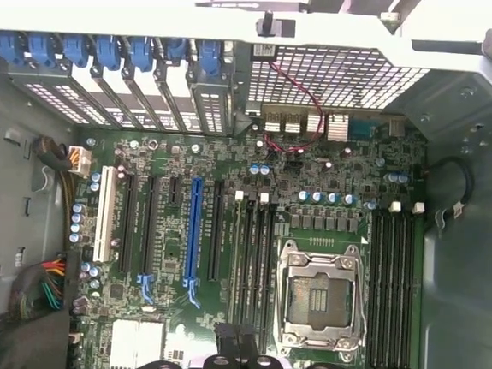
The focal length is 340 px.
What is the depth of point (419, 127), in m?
0.258
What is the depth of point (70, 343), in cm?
29.8
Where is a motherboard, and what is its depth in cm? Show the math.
Location: (198, 231)
Opposite edges: (82, 257), (421, 252)
Span in the image = sqrt((421 - 82)**2 + (257 - 252)**2) = 339 px
Physical span ~ 30.6 cm
Distance = focal length * physical span / span in the image = 340 * 30.6 / 339 = 30.7 cm
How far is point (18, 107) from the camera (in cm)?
23.8
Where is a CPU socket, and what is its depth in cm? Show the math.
Location: (318, 316)
Opposite edges: (319, 253), (319, 348)
Span in the image = 348 - 253 = 95 px
Physical span ~ 8.3 cm
Distance = focal length * physical span / span in the image = 340 * 8.3 / 95 = 29.7 cm
